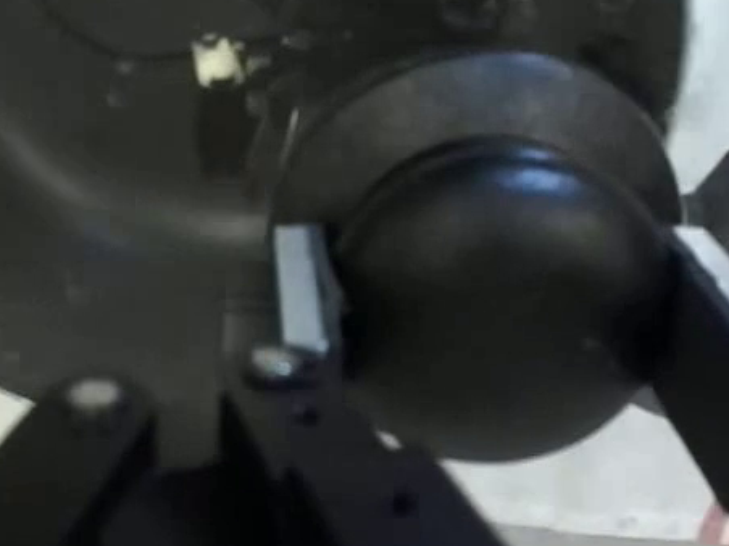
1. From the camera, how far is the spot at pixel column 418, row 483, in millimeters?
102
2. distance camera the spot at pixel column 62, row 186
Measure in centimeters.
19.1
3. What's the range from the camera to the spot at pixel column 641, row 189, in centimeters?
16.1
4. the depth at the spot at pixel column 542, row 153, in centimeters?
14.9
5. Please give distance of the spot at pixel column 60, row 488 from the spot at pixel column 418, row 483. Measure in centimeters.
3.2
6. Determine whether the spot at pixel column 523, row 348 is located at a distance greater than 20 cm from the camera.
no
